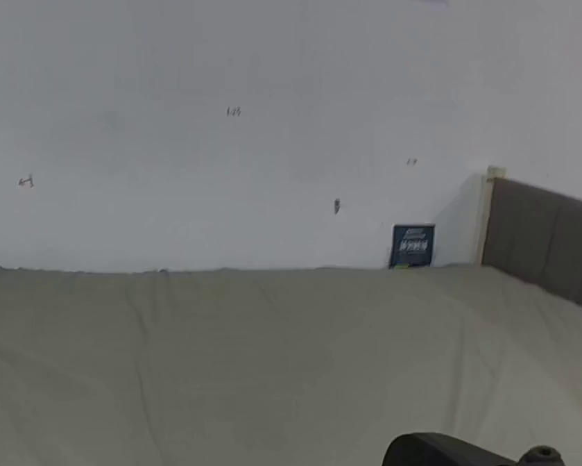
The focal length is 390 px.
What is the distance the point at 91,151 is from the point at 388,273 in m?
0.972

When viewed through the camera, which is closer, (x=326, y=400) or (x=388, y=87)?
(x=326, y=400)

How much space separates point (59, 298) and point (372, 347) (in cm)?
72.0

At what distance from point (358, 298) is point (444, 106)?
0.758 m

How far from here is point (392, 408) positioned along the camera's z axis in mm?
597

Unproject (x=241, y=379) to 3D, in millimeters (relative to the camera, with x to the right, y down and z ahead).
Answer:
(-72, 242, 625)

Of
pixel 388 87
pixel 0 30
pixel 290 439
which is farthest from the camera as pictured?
pixel 388 87

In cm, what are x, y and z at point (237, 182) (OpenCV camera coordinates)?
(-15.6, -15.2, 117.3)

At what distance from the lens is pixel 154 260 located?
1156 mm

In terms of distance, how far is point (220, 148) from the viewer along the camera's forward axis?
1.133 metres

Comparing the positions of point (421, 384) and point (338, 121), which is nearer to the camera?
point (421, 384)

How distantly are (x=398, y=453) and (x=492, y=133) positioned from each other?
1.560m

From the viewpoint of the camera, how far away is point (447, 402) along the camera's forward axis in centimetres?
61.8

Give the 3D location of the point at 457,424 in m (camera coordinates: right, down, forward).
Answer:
(0.285, 0.289, 0.564)

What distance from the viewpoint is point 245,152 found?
1158 millimetres

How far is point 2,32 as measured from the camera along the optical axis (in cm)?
85.4

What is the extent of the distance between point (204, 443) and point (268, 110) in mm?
934

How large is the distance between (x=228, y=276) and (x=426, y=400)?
0.652 metres

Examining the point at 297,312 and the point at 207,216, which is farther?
the point at 207,216

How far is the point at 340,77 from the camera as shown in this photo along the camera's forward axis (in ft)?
3.883

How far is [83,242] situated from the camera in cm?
108.1

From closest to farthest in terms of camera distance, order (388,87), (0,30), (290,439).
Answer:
1. (290,439)
2. (0,30)
3. (388,87)

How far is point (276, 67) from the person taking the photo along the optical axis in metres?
1.121
